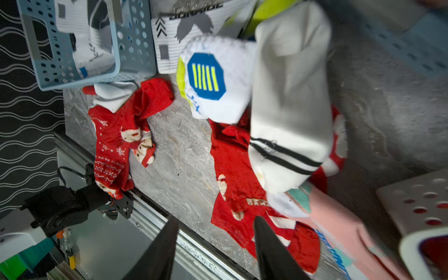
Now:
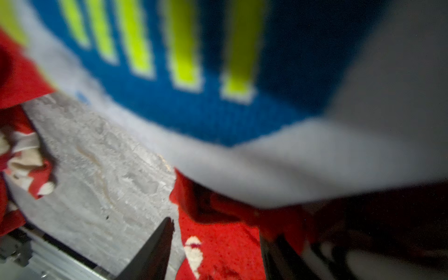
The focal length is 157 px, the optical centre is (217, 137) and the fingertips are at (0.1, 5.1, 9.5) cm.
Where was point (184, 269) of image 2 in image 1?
[218, 199]
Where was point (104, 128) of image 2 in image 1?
[181, 123]
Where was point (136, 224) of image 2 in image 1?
[192, 176]
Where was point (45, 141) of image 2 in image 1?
[153, 135]
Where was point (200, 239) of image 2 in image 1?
[225, 175]
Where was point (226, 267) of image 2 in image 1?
[239, 190]
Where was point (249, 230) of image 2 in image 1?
[246, 163]
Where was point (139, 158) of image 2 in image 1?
[196, 136]
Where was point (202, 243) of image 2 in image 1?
[226, 177]
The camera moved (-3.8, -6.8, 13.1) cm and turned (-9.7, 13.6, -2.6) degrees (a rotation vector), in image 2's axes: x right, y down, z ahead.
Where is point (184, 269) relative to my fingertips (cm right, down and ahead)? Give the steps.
In image 1: (218, 199)
Lens distortion: small
Corrected for the turn = (218, 199) rotated by (9.7, -13.6, 2.6) degrees = (179, 170)
Parallax in y = 170 − 269 = -99 px
Pixels from centre = 170 − 137 = 33 px
Depth = (focal length × move down − pixels from centre × move ahead) ÷ parallax = (157 × (-6.8) − 33 × 13.1) ÷ (-99) = (-1067.6 − 432.3) ÷ (-99) = -1499.9 ÷ (-99) = 15.2 cm
Right of the camera ≈ -3.1 cm
Down from the camera ≈ 12.0 cm
Offset = (right, down, depth) − fingertips = (-3.1, 12.0, 15.2) − (0.1, 5.1, 9.5) = (-3.2, 6.9, 5.7) cm
If I closed now, would that point be between the fingertips? no
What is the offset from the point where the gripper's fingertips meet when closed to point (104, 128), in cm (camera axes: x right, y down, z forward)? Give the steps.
In image 1: (181, 123)
Lens distortion: small, but non-square pixels can throw off triangulation
Depth ≈ 13.2 cm
Right of the camera = (x − centre x) × depth ÷ focal length = (104 − 217) × 13.2 ÷ 157 = -9.5 cm
Down from the camera = (y − centre y) × depth ÷ focal length = (128 − 137) × 13.2 ÷ 157 = -0.8 cm
Offset = (right, down, depth) − fingertips = (-9.5, -0.8, 13.2) − (0.1, 5.1, 9.5) = (-9.6, -5.9, 3.7) cm
If I closed now, would that point be between the fingertips? no
